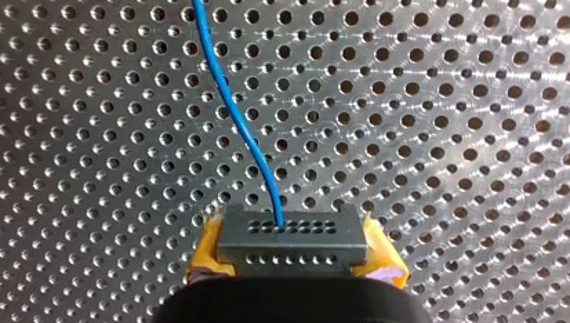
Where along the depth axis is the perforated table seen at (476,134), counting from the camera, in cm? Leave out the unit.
26.2
